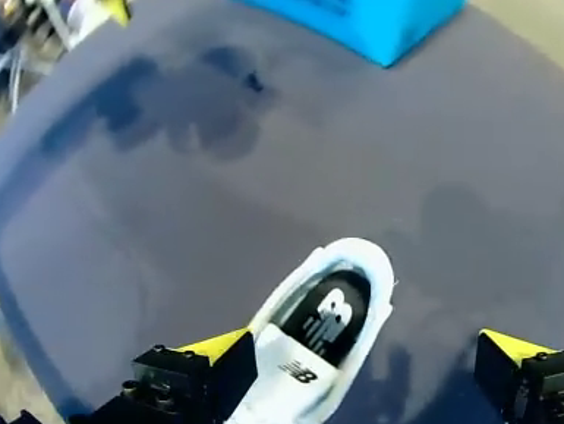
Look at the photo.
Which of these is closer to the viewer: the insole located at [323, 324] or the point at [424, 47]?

The insole located at [323, 324].

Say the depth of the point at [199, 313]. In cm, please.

Approximately 28.8 cm.

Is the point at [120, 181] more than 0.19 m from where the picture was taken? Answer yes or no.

Yes.

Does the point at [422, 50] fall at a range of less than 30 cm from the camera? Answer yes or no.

No.

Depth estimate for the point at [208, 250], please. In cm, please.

Approximately 30.9 cm.

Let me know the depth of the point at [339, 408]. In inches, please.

Approximately 9.6 in.

